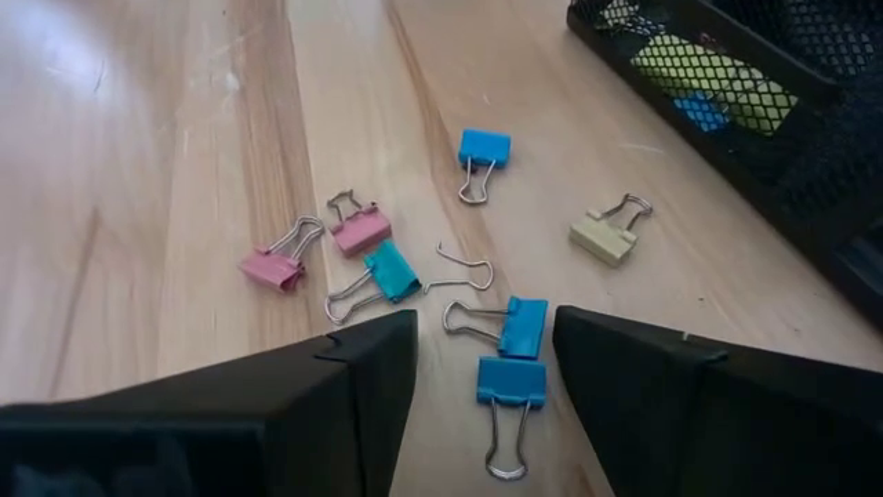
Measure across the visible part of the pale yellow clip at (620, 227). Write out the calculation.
Real size ≈ 1.5 cm
Edge pixels: (592, 210), (636, 238)
Size in pixels = √((636 - 592)² + (238 - 210)²) = 52 px
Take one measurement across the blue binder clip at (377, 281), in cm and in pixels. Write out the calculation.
Real size ≈ 2.6 cm
Edge pixels: (327, 316), (406, 261)
Size in pixels = √((406 - 327)² + (316 - 261)²) = 96 px
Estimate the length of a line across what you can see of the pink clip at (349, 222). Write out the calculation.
Real size ≈ 1.5 cm
Edge pixels: (332, 232), (377, 208)
Size in pixels = √((377 - 332)² + (232 - 208)²) = 51 px
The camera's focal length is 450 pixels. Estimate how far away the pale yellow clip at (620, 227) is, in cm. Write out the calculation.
Depth = focal length · real size / size in pixels = 450 · 1.5 / 52 = 13.0 cm
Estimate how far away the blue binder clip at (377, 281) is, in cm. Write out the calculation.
Depth = focal length · real size / size in pixels = 450 · 2.6 / 96 = 12.2 cm
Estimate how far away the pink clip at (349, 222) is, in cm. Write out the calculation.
Depth = focal length · real size / size in pixels = 450 · 1.5 / 51 = 13.2 cm
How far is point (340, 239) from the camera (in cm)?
12.6
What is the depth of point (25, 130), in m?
0.162
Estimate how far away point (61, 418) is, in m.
0.037
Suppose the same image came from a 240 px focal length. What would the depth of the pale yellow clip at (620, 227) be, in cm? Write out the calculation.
Depth = focal length · real size / size in pixels = 240 · 1.5 / 52 = 6.9 cm
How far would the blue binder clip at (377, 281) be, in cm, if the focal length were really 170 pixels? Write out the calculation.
Depth = focal length · real size / size in pixels = 170 · 2.6 / 96 = 4.6 cm
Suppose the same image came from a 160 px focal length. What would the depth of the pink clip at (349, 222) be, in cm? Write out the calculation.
Depth = focal length · real size / size in pixels = 160 · 1.5 / 51 = 4.7 cm
